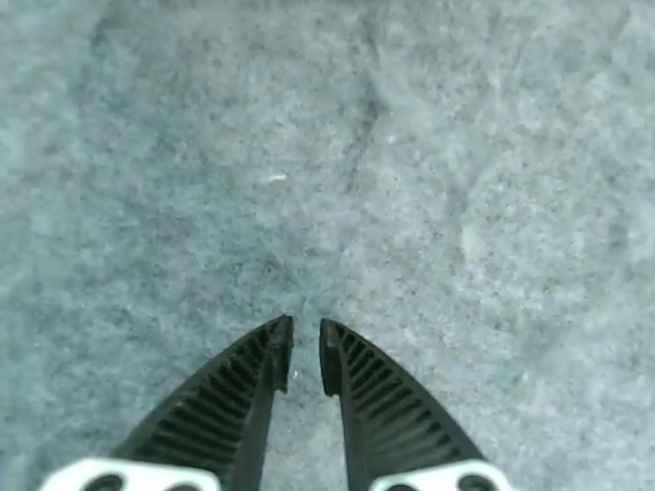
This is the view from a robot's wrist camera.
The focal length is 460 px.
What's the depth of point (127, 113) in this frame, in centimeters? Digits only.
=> 13.6
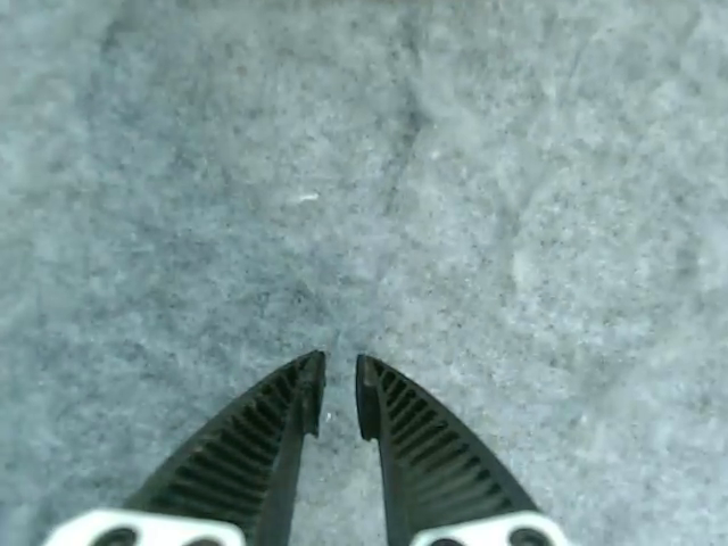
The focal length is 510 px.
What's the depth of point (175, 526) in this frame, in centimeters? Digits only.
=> 7.1
